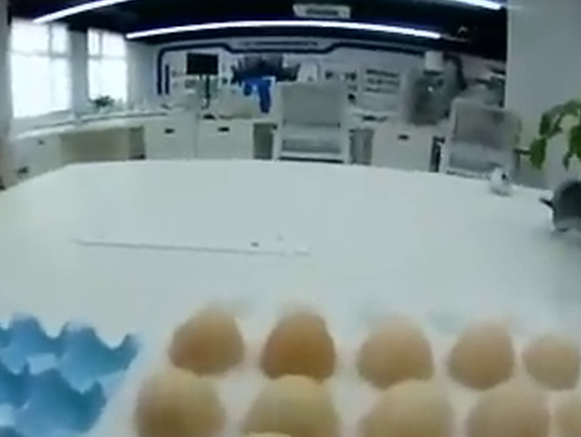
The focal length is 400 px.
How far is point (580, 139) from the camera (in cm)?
39.8
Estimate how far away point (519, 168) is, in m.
2.274
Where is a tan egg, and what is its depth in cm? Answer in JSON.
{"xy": [293, 405], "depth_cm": 16.7}
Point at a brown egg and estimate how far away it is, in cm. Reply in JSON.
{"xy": [297, 348], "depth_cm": 20.5}
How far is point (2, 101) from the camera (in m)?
3.350
